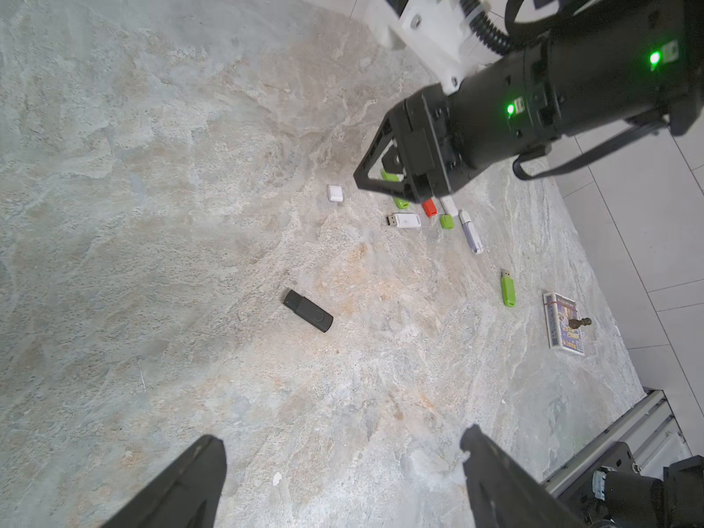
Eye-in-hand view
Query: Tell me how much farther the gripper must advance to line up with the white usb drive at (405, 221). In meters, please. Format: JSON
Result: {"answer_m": 0.318}
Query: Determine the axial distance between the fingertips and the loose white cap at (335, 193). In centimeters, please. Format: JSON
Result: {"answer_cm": 29.7}
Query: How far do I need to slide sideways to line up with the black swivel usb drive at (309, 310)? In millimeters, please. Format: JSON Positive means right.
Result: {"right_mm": -37}
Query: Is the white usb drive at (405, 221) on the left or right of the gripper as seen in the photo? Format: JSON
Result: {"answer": "right"}
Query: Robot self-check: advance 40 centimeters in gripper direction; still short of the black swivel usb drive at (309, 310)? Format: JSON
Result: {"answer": false}
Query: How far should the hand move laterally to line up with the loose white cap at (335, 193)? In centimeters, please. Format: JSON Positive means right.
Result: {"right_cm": -1.3}
